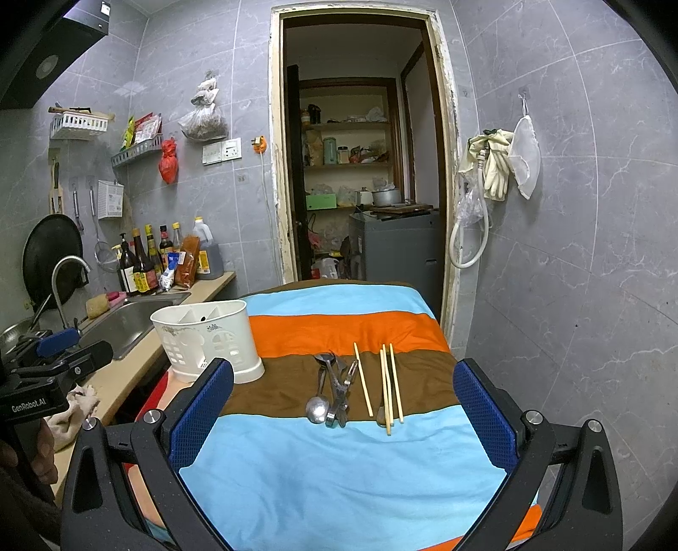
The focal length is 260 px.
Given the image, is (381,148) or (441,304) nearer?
(441,304)

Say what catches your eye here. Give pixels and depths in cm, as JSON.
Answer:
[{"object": "striped cloth", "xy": [339, 466], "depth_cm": 23.9}]

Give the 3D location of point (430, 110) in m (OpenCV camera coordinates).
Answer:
(0.582, -1.138, 1.335)

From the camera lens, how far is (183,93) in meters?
0.742

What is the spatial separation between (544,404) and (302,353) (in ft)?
2.569

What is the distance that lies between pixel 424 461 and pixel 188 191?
1157 mm

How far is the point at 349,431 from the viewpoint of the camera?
29.3cm

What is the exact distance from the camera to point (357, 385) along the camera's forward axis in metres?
0.382

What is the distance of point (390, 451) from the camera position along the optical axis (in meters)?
0.256

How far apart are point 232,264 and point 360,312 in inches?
26.30

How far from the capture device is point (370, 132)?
6.771ft

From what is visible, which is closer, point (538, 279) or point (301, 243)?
point (538, 279)

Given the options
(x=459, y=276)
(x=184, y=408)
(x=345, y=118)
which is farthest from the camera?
(x=345, y=118)

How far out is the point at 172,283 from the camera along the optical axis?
34.93 inches

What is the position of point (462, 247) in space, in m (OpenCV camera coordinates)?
(0.520, -0.163, 1.018)

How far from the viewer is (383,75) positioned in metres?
1.720

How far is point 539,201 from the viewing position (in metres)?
0.603

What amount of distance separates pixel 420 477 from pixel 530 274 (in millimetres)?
767
